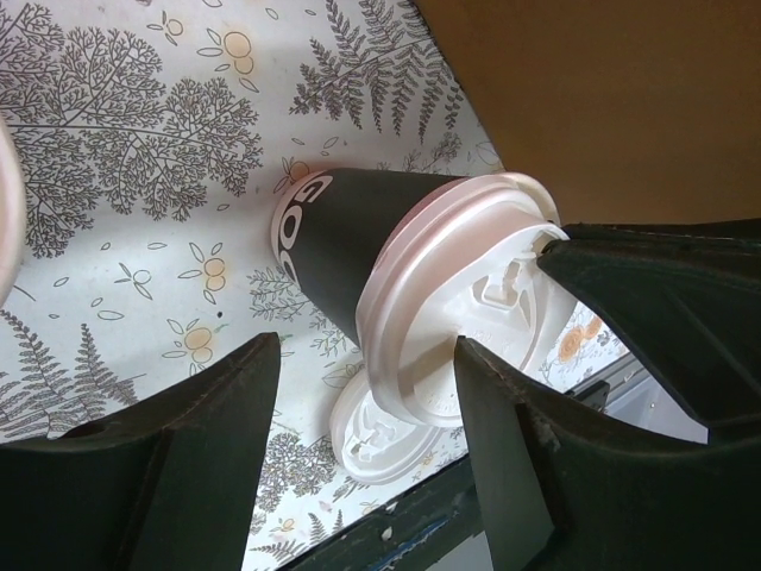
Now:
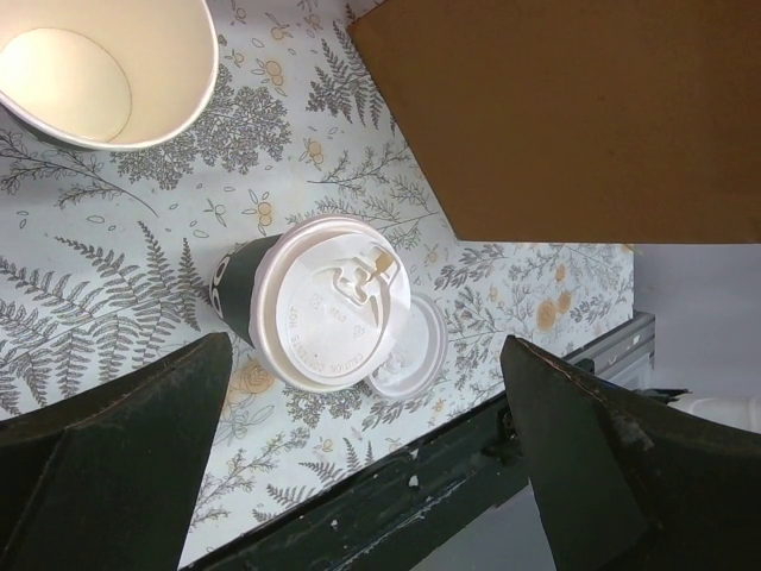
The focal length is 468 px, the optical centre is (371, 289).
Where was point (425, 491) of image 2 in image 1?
[398, 539]
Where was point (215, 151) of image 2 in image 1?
[132, 190]
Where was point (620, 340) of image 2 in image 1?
hidden
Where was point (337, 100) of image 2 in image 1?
[341, 94]
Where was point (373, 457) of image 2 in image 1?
[343, 524]
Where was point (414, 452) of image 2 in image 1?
[392, 506]
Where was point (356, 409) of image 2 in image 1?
[327, 482]
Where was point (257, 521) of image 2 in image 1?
out of view
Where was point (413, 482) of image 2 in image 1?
[386, 534]
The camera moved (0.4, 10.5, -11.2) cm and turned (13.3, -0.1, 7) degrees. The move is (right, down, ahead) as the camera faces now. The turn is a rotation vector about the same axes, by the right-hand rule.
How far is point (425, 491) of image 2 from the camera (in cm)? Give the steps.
In image 1: (398, 539)
Lens distortion: small
Without the rotation = (398, 539) rotated by (-13.3, 0.1, -7) degrees = (447, 695)
Disparity in y = 695 − 491 = 204 px
Pixels from centre = 695 − 289 = 406 px
Depth = (focal length × move down − pixels from centre × move ahead) ÷ disparity = (468 × 10.5 − 406 × (-11.2)) ÷ 204 = (4914 − (-4547.2)) ÷ 204 = 9461.2 ÷ 204 = 46.4 cm
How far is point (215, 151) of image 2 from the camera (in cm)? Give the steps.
In image 1: (132, 190)
Lens distortion: small
Without the rotation = (132, 190) rotated by (-13.3, 0.1, -7) degrees = (133, 329)
Disparity in y = 329 − 151 = 178 px
Pixels from centre = 329 − 289 = 40 px
Depth = (focal length × move down − pixels from centre × move ahead) ÷ disparity = (468 × 10.5 − 40 × (-11.2)) ÷ 178 = (4914 − (-448)) ÷ 178 = 5362 ÷ 178 = 30.1 cm
